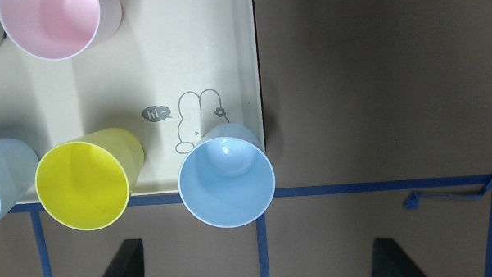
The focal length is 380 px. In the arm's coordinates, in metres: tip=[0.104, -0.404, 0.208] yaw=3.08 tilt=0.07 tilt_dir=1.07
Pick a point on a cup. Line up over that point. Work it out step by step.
Cup: pixel (227, 179)
Spot straight below the gripper: (253, 143)
Error right in the image ≈ -0.027 m
Error up in the image ≈ -0.048 m
Image right, in the arm's axes = (cos(yaw), sin(yaw)) = (cos(3.08), sin(3.08)) = (-0.998, 0.062)
Image up, in the arm's axes = (-sin(yaw), cos(yaw)) = (-0.062, -0.998)
Move = error right × image right + error up × image up = -0.027 × (-0.998, 0.062) + (-0.048) × (-0.062, -0.998) = (0.030, 0.046) m
Target = tip + move = (0.104, -0.404) + (0.030, 0.046) = (0.134, -0.358) m
Length of the move = √(0.030² + 0.046²) = 0.055 m
Lined up before the move (within 0.02 m)? 0.055 ≥ 0.02, so no
